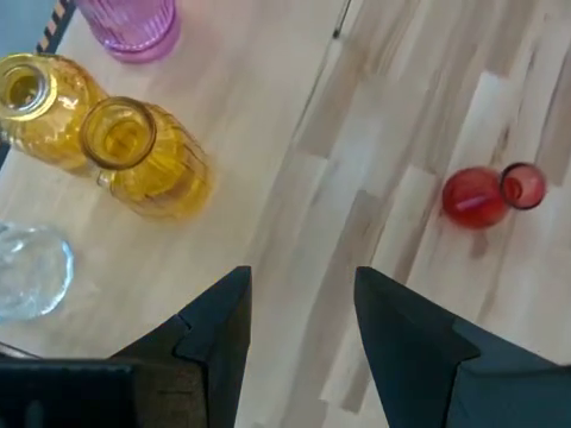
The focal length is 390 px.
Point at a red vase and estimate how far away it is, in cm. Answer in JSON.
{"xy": [483, 190], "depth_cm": 37.7}
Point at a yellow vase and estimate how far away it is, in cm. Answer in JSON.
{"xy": [42, 93], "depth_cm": 19.8}
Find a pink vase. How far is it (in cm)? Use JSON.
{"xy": [135, 25], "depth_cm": 26.2}
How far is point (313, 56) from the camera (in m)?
0.30
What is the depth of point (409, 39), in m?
0.46
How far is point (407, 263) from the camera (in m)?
0.43
